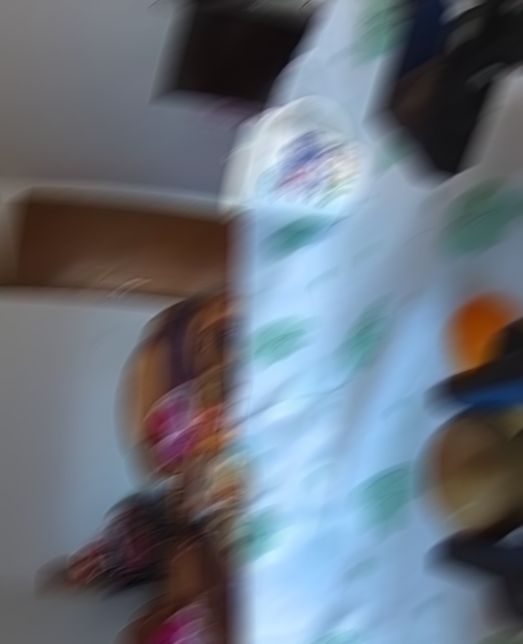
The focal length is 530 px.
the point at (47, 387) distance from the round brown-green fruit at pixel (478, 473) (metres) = 4.59
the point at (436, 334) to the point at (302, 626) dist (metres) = 0.24
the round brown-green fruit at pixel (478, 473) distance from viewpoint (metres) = 0.10
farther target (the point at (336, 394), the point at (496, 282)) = point at (336, 394)
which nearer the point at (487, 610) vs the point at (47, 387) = point at (487, 610)
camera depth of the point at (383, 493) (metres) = 0.33
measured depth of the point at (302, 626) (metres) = 0.35
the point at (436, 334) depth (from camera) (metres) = 0.30
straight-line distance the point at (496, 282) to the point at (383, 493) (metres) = 0.16
